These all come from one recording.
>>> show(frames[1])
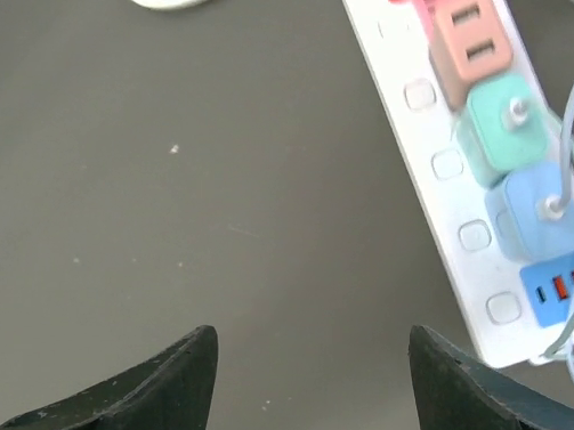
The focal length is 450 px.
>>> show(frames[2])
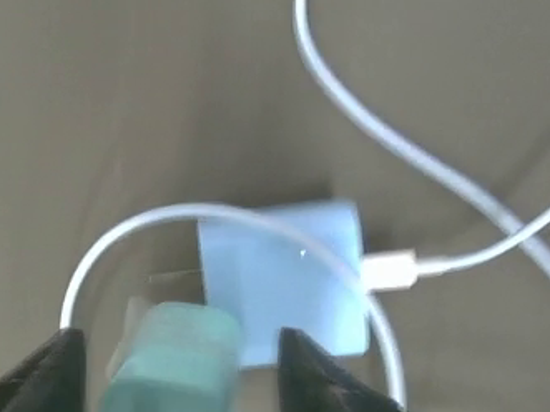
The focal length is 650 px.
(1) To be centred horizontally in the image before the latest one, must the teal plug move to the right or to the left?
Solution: Left
